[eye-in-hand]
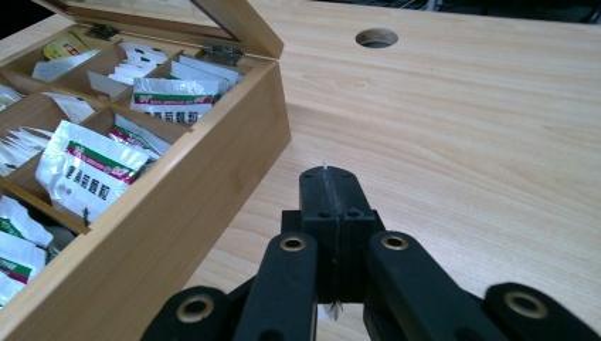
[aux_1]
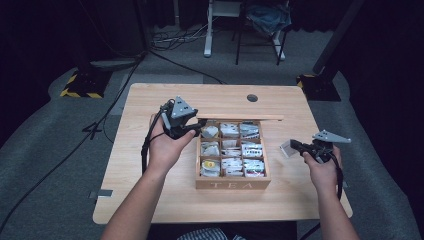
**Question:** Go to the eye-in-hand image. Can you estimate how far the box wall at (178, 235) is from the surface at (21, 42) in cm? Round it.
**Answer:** 51 cm

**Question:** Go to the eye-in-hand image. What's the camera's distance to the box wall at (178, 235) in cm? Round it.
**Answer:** 17 cm

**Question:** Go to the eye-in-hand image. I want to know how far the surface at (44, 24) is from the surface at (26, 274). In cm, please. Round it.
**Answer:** 55 cm

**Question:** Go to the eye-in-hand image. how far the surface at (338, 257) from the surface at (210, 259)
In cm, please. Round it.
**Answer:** 14 cm

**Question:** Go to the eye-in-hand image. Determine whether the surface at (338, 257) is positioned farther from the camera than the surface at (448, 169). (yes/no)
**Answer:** No

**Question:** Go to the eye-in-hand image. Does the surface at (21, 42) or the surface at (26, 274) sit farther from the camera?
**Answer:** The surface at (21, 42)

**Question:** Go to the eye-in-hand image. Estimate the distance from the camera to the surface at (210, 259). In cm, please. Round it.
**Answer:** 20 cm

